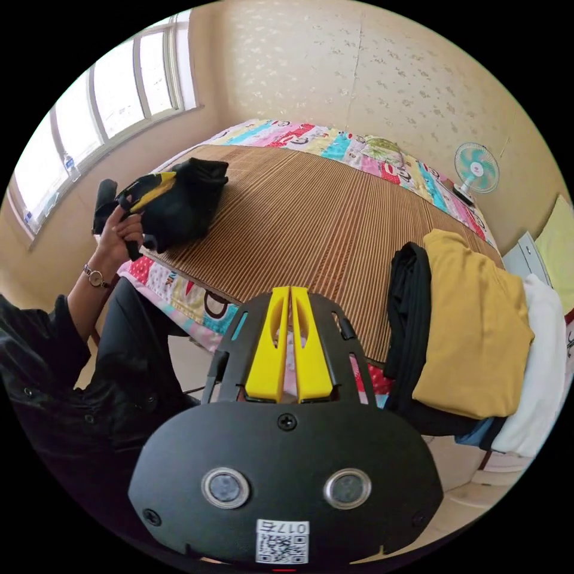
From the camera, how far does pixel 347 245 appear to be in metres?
0.482

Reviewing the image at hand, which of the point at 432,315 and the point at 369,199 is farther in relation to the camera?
the point at 369,199

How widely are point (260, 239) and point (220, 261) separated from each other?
13.2cm

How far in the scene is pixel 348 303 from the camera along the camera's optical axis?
0.398m

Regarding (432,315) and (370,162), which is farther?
(370,162)

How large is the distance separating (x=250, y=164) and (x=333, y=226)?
58.6 centimetres

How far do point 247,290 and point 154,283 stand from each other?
316mm

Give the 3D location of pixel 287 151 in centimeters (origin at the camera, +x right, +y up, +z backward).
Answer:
(0.6, 84.6, -78.9)

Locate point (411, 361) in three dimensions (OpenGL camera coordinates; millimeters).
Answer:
(220, -121, -230)

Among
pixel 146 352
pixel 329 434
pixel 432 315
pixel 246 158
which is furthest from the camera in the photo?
pixel 246 158

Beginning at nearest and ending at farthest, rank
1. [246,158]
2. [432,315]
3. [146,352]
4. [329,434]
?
[329,434], [432,315], [146,352], [246,158]

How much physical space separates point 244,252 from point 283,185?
1.237 ft

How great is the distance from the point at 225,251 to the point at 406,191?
988mm

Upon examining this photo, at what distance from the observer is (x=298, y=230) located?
0.498 m

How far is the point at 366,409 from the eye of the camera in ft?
0.150

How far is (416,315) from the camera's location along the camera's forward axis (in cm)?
25.7

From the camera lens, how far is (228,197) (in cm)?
56.8

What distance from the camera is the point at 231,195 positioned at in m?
0.570

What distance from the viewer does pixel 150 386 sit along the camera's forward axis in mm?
299

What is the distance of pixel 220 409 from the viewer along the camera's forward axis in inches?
1.81

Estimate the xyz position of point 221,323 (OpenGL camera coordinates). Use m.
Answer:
(-0.155, -0.074, -0.377)

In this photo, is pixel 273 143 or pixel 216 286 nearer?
pixel 216 286

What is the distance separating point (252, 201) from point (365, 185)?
0.556 meters
